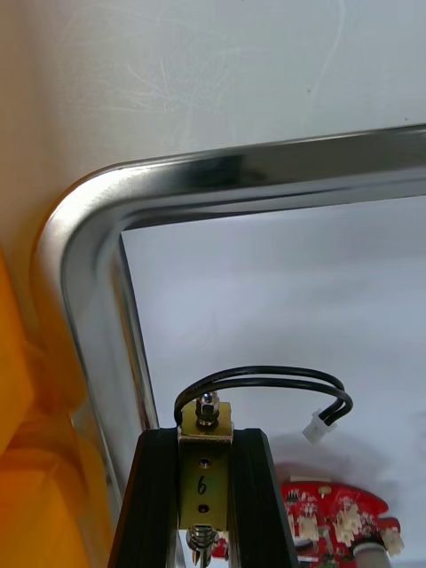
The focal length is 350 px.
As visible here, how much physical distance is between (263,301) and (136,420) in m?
0.077

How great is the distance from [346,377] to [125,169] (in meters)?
0.128

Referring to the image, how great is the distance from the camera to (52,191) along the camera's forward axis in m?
0.134

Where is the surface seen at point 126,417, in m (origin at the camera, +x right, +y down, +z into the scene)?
(-0.033, 0.060, 0.147)

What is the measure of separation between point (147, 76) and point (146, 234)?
0.184 feet

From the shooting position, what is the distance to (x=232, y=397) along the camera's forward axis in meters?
0.158

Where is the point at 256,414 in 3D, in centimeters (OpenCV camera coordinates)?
(2.4, 6.4, 16.1)

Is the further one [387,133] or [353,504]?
[353,504]

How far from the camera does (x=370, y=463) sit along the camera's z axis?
169 millimetres

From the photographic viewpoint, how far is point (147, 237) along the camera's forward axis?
0.447 feet

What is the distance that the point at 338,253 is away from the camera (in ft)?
0.458

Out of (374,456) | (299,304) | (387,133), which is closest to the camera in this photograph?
(387,133)

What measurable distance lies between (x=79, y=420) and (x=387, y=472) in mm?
150

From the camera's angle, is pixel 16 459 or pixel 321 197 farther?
pixel 16 459

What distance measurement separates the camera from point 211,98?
12.5 centimetres

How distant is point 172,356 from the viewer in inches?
6.00

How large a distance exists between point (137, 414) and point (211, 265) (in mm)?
74

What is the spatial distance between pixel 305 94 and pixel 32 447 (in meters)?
0.191

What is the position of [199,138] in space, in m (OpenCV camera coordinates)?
(-0.002, -0.051, 0.128)

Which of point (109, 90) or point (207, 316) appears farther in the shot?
point (207, 316)

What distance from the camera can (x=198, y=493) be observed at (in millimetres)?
93

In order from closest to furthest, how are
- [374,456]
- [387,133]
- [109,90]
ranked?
1. [387,133]
2. [109,90]
3. [374,456]

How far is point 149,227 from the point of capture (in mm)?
134
